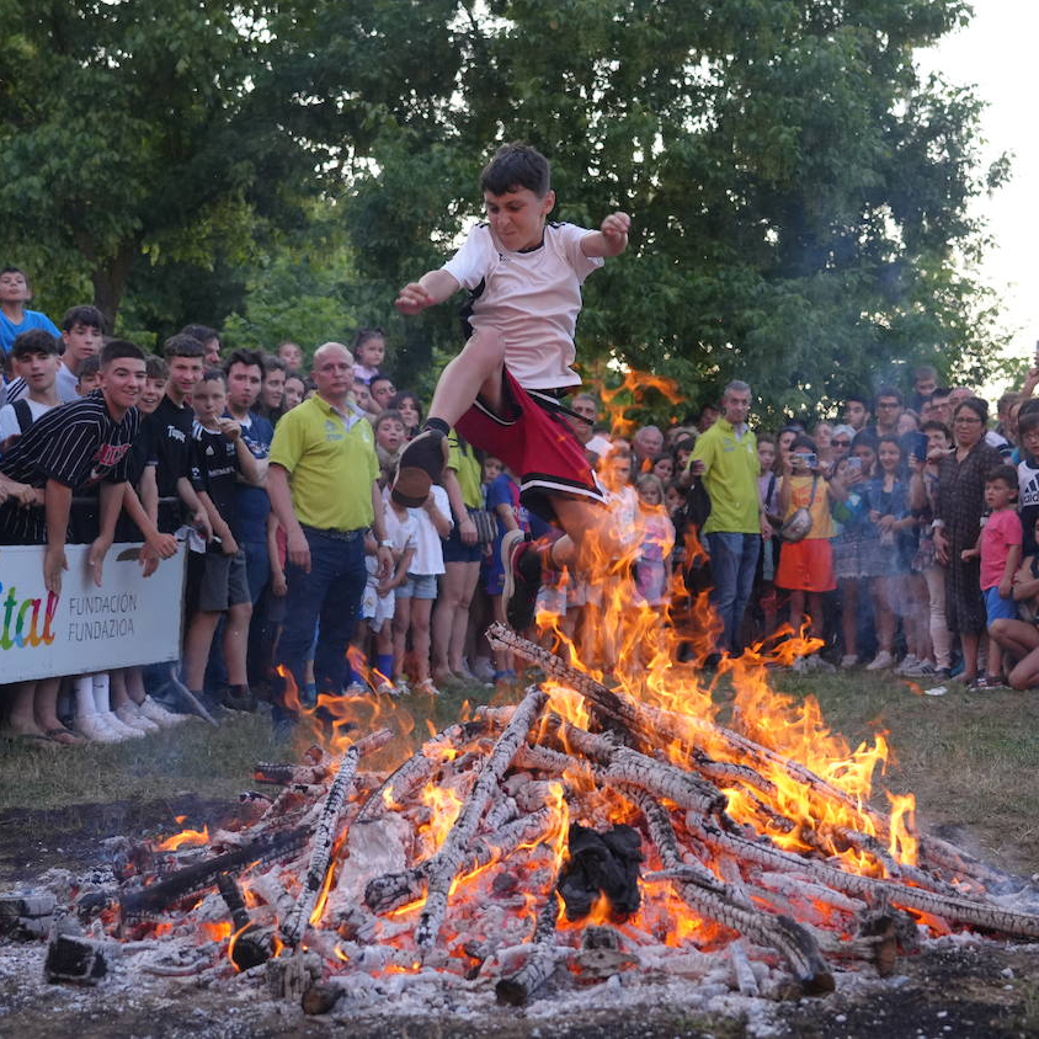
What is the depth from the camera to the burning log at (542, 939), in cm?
399.4
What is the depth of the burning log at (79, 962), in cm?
416.8
